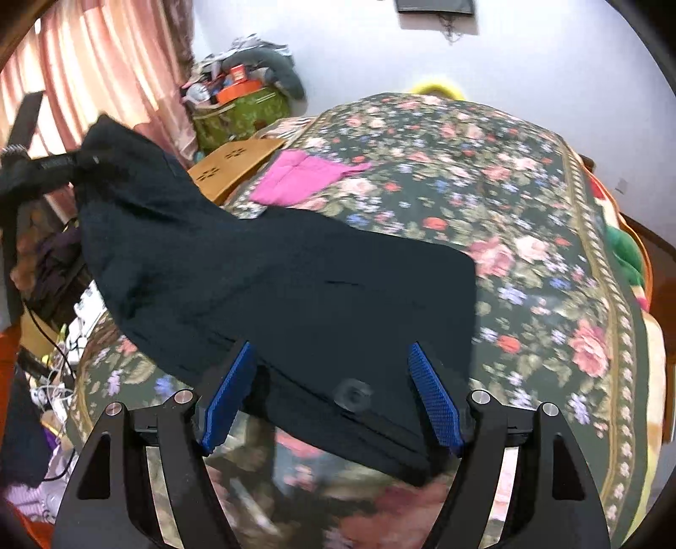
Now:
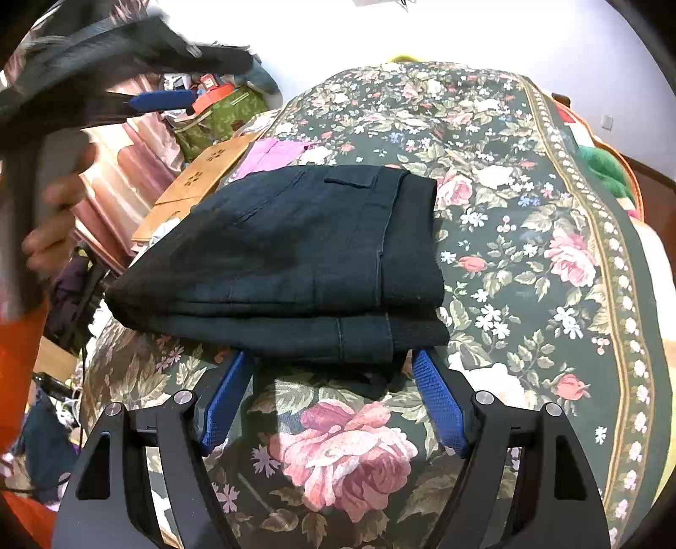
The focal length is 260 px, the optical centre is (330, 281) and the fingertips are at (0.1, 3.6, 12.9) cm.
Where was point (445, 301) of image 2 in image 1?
[481, 377]
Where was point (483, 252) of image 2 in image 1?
[518, 333]
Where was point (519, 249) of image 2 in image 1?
[550, 334]
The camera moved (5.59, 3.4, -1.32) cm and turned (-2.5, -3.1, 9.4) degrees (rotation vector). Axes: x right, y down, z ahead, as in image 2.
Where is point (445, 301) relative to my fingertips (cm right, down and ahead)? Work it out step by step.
In image 1: (481, 377)
Lens distortion: too large to triangulate
Depth ≈ 16.8 cm
Right of the camera ≈ 8.0 cm
Down from the camera ≈ 1.4 cm
From the fingertips = (right, down, depth) − fingertips = (8.0, 1.4, 16.8) − (0.1, 3.6, 12.9) = (7.9, -2.2, 3.9) cm
Between the fingers? no
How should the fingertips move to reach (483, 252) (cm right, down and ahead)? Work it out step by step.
In image 1: (518, 333)
Lens distortion: too large to triangulate
Depth ≈ 18.9 cm
Right of the camera ≈ 12.7 cm
Down from the camera ≈ -2.4 cm
From the fingertips = (right, down, depth) − fingertips = (12.7, -2.4, 18.9) − (0.1, 3.6, 12.9) = (12.6, -6.0, 6.0) cm
Between the fingers? no
